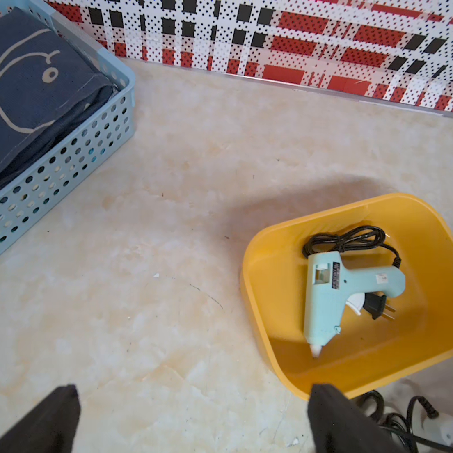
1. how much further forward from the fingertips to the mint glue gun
18.7 centimeters
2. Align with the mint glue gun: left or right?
right
